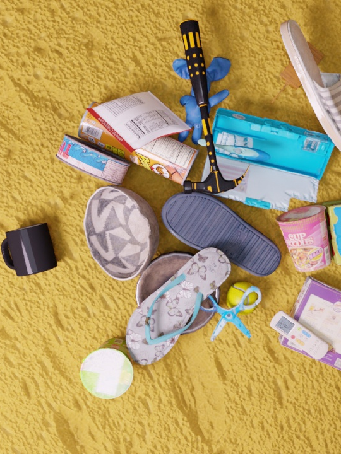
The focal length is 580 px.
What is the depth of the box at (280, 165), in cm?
110.0
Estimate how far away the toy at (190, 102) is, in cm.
109.0
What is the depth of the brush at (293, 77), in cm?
110.9
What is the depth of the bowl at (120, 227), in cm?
109.5
